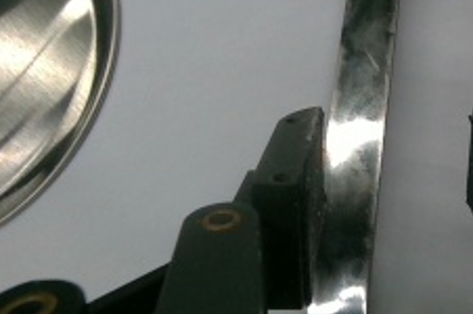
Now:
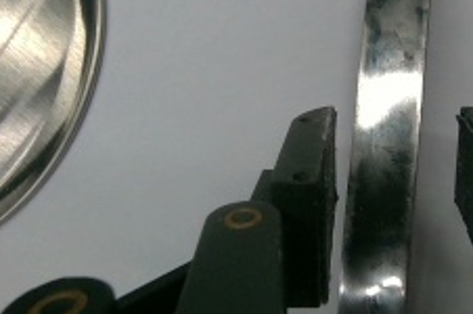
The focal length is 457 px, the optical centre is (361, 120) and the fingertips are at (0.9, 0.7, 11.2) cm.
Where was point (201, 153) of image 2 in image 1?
[195, 159]
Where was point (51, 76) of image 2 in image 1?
[66, 90]
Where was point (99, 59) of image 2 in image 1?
[110, 76]
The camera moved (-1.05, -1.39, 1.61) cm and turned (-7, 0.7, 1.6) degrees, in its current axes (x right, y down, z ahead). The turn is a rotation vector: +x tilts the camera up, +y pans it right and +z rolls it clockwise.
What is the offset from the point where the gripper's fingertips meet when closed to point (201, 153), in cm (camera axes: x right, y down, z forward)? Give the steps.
Match in image 1: (195, 159)
Lens distortion: small
Without the rotation = (195, 159) rotated by (7, -0.7, -1.6) degrees = (190, 108)
Parallax in y = 108 − 153 = -45 px
Pixels from centre = 108 − 120 = -12 px
Depth = (focal length × move down − pixels from centre × move ahead) / parallax = (457 × (-1.39) − (-12) × 1.61) / (-45) = (-635.23 − (-19.32)) / (-45) = -615.91 / (-45) = 13.7 cm
Right of the camera = (x − centre x) × depth / focal length = (201 − 361) × 13.7 / 457 = -4.8 cm
Down from the camera = (y − centre y) × depth / focal length = (153 − 120) × 13.7 / 457 = 1.0 cm
From the fingertips = (right, down, depth) − fingertips = (-4.8, 1.0, 13.7) − (0.9, 0.7, 11.2) = (-5.7, 0.3, 2.5) cm
Between the fingers? no
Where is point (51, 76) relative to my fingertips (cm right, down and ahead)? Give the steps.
Match in image 1: (66, 90)
Lens distortion: small
Without the rotation = (66, 90) rotated by (7, -0.7, -1.6) degrees = (52, 41)
Parallax in y = 41 − 76 = -35 px
Pixels from centre = 41 − 120 = -79 px
Depth = (focal length × move down − pixels from centre × move ahead) / parallax = (457 × (-1.39) − (-79) × 1.61) / (-35) = (-635.23 − (-127.19)) / (-35) = -508.04 / (-35) = 14.5 cm
Right of the camera = (x − centre x) × depth / focal length = (51 − 361) × 14.5 / 457 = -9.8 cm
Down from the camera = (y − centre y) × depth / focal length = (76 − 120) × 14.5 / 457 = -1.4 cm
From the fingertips = (right, down, depth) − fingertips = (-9.8, -1.4, 14.5) − (0.9, 0.7, 11.2) = (-10.7, -2.1, 3.3) cm
Between the fingers? no
